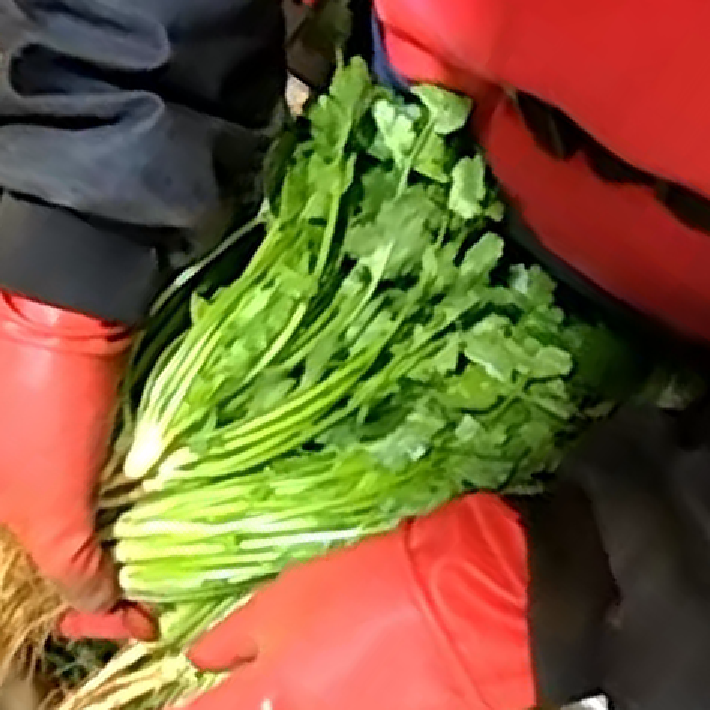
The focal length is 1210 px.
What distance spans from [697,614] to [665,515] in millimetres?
28

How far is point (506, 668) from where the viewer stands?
0.34 metres

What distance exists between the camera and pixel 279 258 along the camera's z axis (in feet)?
1.38

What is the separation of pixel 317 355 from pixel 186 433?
0.185 ft

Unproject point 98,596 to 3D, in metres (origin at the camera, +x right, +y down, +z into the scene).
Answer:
(-0.087, 0.082, 0.401)

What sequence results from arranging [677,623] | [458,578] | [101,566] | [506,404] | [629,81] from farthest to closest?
[506,404], [101,566], [458,578], [677,623], [629,81]

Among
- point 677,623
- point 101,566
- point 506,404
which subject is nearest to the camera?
point 677,623

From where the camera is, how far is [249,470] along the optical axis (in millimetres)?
421

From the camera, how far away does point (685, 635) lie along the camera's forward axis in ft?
1.00

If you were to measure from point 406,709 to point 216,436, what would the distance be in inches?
4.73

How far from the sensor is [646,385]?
475mm

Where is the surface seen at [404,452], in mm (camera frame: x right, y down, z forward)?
(17, 34, 412)

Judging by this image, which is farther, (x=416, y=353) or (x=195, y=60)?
(x=416, y=353)

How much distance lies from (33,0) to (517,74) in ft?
0.64

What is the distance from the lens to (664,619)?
12.06 inches

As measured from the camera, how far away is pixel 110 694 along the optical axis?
1.402 ft

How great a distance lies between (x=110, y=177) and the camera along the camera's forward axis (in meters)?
0.35

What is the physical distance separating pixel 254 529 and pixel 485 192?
156 mm

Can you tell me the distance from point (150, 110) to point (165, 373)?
94mm

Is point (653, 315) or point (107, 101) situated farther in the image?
point (653, 315)

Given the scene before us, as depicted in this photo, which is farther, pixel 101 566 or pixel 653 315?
pixel 653 315

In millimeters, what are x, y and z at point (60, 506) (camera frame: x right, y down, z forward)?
(-93, 48, 375)

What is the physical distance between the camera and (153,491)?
1.365 feet
